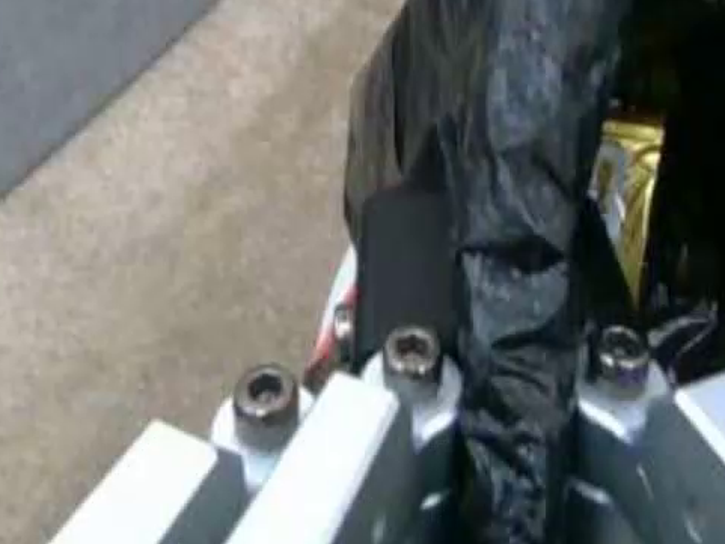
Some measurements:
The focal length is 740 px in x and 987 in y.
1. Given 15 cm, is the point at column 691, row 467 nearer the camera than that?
Yes
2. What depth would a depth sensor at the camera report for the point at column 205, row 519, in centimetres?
8.2
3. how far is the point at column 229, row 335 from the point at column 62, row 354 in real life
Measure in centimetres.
10.0
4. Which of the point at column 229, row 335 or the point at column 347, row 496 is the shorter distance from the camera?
point at column 347, row 496
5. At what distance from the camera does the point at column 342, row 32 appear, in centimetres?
58.9
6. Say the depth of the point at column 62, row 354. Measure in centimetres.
46.1
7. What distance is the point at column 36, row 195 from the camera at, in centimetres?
50.9
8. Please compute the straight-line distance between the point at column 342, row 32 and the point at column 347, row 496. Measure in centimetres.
53.7
